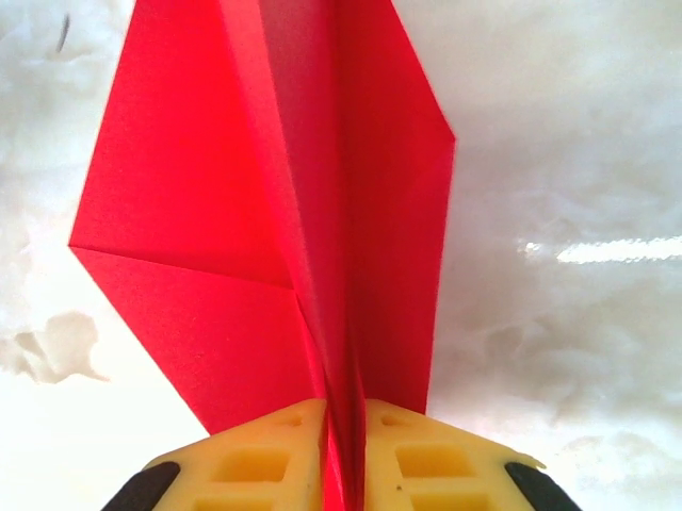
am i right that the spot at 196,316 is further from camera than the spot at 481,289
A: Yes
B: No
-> A
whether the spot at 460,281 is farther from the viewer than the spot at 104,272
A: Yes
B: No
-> B
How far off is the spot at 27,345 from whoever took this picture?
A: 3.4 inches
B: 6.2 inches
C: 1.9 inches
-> B
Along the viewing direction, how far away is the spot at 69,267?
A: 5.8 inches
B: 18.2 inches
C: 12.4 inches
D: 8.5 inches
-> A
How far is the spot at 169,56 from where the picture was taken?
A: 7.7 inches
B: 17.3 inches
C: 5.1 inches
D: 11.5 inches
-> C
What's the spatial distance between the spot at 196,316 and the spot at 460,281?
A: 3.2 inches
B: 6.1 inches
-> A
